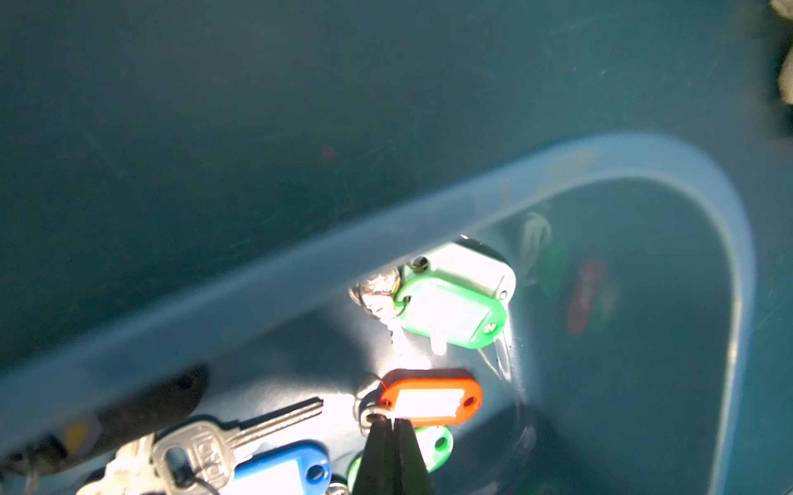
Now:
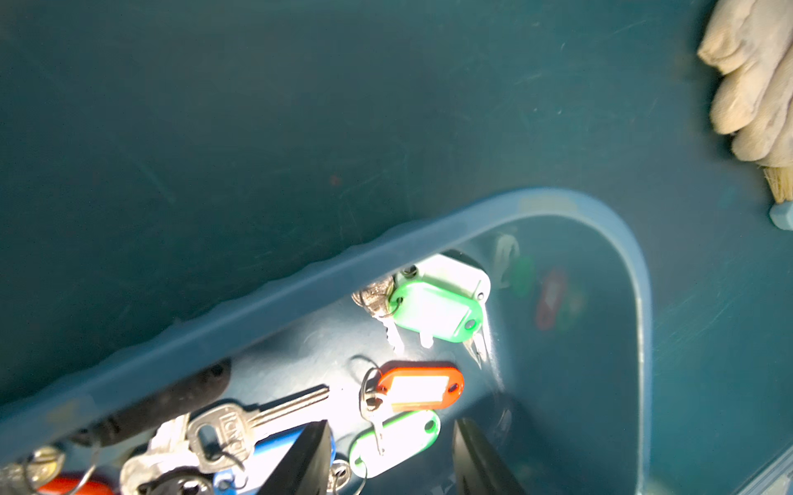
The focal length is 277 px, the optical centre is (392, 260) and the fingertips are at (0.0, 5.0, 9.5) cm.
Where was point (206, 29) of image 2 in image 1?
out of view
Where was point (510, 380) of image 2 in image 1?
[535, 391]
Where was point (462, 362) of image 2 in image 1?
[479, 371]
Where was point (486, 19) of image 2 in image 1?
out of view
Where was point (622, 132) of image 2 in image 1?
[675, 100]
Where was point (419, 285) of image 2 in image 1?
[431, 281]
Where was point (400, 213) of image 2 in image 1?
[409, 189]
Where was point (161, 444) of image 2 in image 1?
[120, 469]
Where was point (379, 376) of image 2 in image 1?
[381, 388]
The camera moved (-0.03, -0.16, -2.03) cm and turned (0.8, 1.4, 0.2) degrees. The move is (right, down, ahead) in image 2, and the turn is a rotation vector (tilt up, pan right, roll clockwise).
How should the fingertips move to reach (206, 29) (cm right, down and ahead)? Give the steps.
In image 1: out of view, so can't triangulate
Depth ≈ 8.4 cm
Right of the camera ≈ -5.6 cm
Down from the camera ≈ -6.6 cm
From the fingertips = (right, down, depth) − fingertips = (-5.6, -6.6, 8.4) − (0.0, 5.0, 9.5) = (-5.6, -11.6, -1.1) cm
Between the fingers? no
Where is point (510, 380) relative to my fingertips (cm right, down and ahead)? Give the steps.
In image 1: (535, 391)
Lens distortion: small
Corrected for the turn = (535, 391) rotated by (-0.8, -1.4, -0.2) degrees = (528, 394)
Disparity in x = 528 − 510 = 18 px
Pixels from centre = 528 − 392 = 136 px
Depth = (focal length × move right − pixels from centre × move ahead) / disparity = (277 × (-0.03) − 136 × (-2.03)) / 18 = (-8.31 − (-276.08)) / 18 = 267.77 / 18 = 14.9 cm
Right of the camera ≈ 6.4 cm
Down from the camera ≈ 6.0 cm
From the fingertips = (right, down, depth) − fingertips = (6.4, 6.0, 14.9) − (0.0, 5.0, 9.5) = (6.4, 1.0, 5.4) cm
Between the fingers? no
